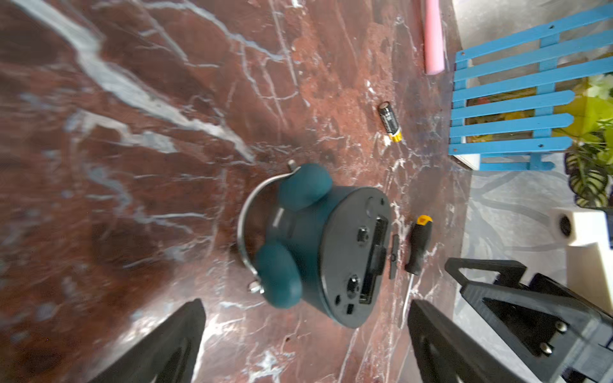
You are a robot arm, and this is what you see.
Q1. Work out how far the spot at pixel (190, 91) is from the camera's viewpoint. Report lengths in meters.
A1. Roughly 0.112 m.

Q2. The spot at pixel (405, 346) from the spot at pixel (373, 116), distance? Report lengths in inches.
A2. Roughly 13.6 in in a straight line.

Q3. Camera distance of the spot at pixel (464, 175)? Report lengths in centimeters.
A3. Estimated at 60.3 cm.

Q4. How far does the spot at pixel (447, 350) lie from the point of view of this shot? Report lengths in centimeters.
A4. Around 7.2 cm.

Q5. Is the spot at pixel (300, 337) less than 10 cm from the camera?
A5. Nope

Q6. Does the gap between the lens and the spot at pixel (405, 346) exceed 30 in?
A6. Nope

